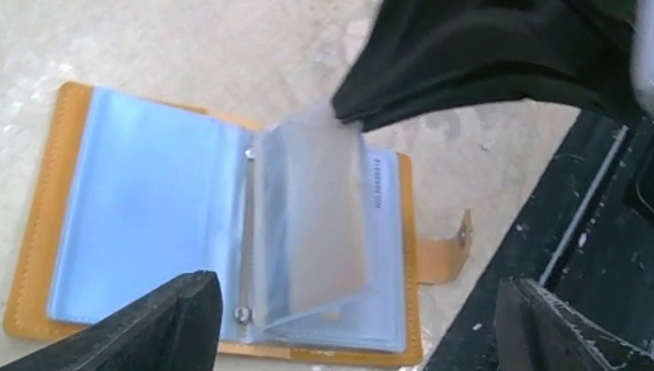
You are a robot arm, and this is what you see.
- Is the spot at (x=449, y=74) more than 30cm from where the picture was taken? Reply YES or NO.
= NO
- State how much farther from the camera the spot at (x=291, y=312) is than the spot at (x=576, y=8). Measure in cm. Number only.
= 9.0
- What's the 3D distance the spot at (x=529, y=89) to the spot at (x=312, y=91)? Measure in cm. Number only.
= 14.3
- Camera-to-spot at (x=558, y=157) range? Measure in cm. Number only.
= 36.5
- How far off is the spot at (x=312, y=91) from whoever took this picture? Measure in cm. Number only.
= 31.8
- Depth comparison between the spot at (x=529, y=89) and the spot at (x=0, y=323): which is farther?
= spot at (x=0, y=323)
